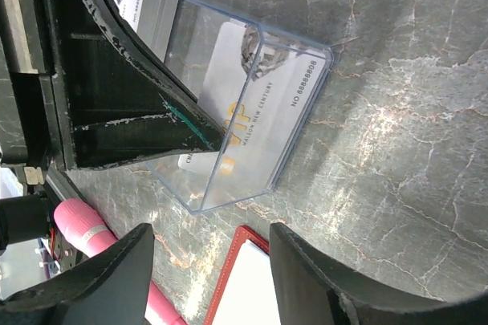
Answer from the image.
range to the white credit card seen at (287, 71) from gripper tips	9cm
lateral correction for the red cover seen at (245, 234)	right
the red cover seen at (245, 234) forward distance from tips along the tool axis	5cm
